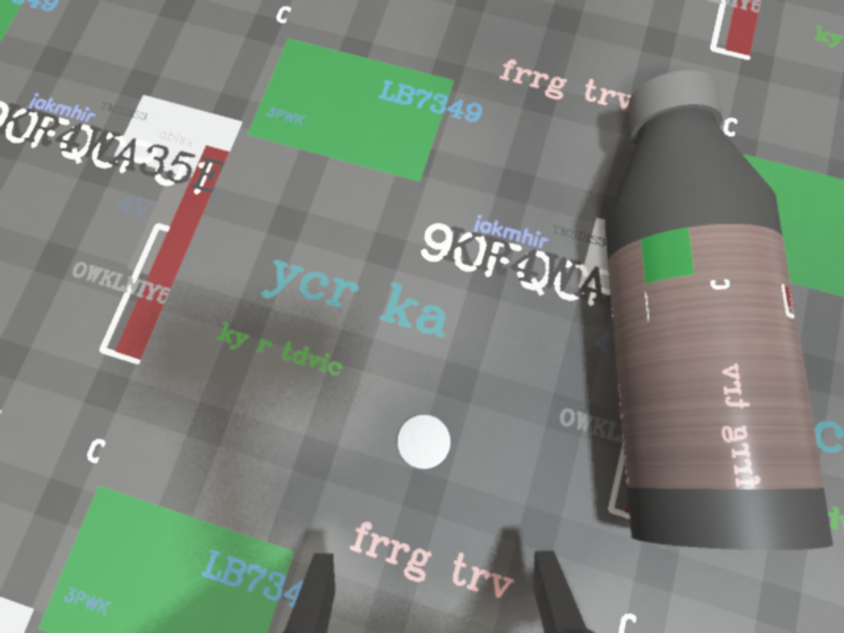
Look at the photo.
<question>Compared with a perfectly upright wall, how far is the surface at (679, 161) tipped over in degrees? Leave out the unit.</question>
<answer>56</answer>
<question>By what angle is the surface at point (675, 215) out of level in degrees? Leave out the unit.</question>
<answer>30</answer>
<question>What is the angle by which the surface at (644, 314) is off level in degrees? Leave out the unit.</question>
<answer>58</answer>
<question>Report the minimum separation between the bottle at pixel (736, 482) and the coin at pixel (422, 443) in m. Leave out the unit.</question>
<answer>0.058</answer>
